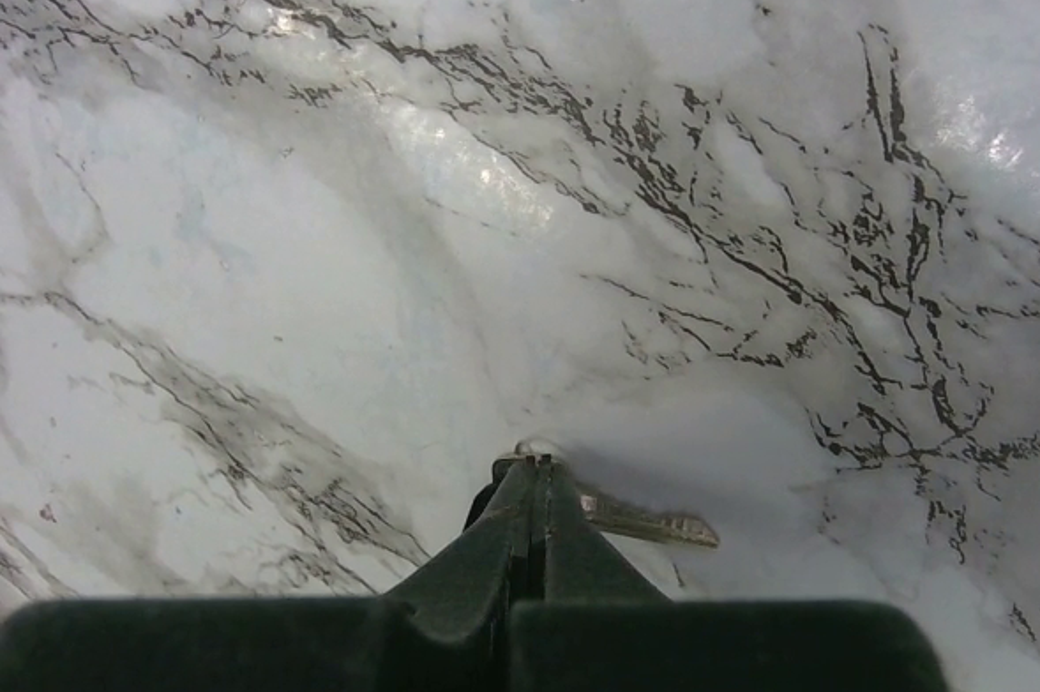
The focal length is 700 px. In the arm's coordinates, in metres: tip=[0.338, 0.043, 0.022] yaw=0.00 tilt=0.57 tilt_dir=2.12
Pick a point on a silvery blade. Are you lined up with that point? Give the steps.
Silvery blade: pixel (657, 523)
Spot straight below the gripper: (555, 457)
Offset right in the picture ≈ 0.024 m
Offset up in the picture ≈ -0.013 m
Picture right, in the arm's axes = (cos(yaw), sin(yaw)) = (cos(0.00), sin(0.00)) = (1.000, 0.000)
Picture up, in the arm's axes = (-sin(yaw), cos(yaw)) = (0.000, 1.000)
Move = offset right × picture right + offset up × picture up = 0.024 × (1.000, 0.000) + (-0.013) × (0.000, 1.000) = (0.024, -0.013) m
Goal = tip + move = (0.338, 0.043) + (0.024, -0.013) = (0.362, 0.030) m
Length of the move = √(0.024² + (-0.013)²) = 0.027 m
Lined up (within 0.02 m)? 0.027 ≥ 0.02, so no
